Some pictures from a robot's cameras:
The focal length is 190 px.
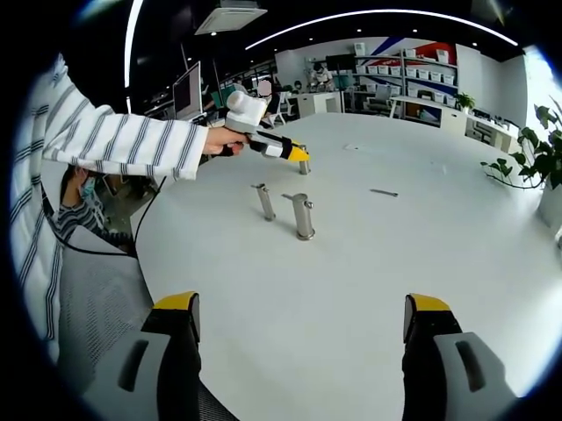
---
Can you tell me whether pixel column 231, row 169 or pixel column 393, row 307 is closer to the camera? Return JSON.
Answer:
{"answer": "pixel column 393, row 307"}
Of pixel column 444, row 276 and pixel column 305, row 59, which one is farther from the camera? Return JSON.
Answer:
{"answer": "pixel column 305, row 59"}
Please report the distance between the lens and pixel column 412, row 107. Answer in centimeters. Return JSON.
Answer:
{"answer_cm": 356.8}
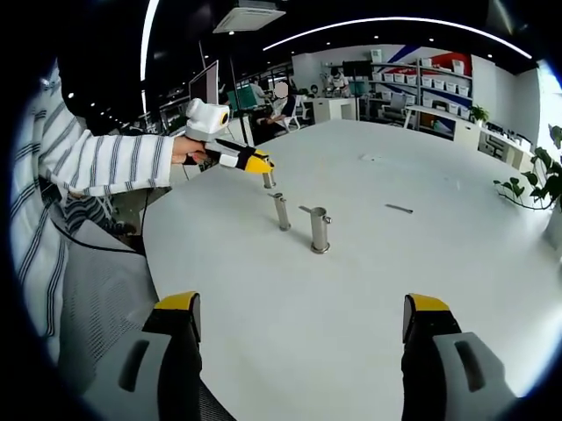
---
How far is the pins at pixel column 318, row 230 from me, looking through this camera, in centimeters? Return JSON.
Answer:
{"answer_cm": 23.7}
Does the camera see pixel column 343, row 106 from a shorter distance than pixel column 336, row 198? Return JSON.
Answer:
{"answer": false}
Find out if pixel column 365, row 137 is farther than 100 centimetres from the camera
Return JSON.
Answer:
{"answer": false}
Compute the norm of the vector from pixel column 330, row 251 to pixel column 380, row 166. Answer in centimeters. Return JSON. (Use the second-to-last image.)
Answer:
{"answer_cm": 27.9}
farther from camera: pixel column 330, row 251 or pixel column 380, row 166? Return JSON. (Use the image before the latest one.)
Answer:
{"answer": "pixel column 380, row 166"}
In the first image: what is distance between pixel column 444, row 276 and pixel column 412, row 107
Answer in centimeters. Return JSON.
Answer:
{"answer_cm": 539.1}
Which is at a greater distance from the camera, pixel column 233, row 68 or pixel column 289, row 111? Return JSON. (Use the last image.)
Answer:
{"answer": "pixel column 289, row 111"}
